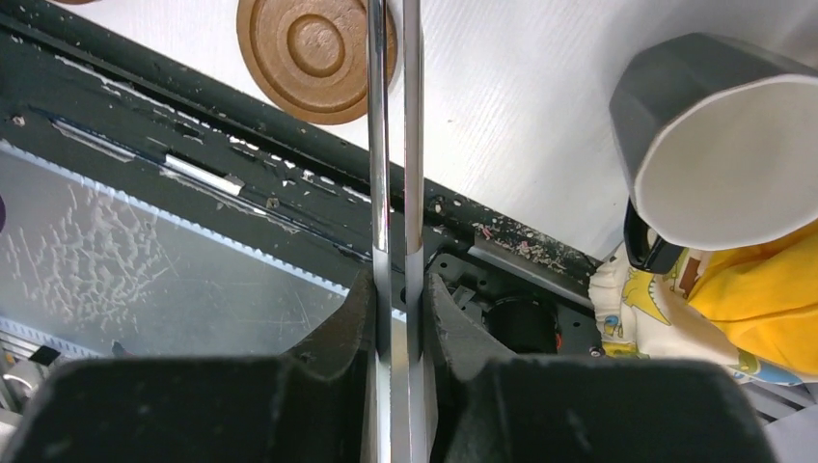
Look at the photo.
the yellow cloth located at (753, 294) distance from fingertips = 20.6 centimeters.
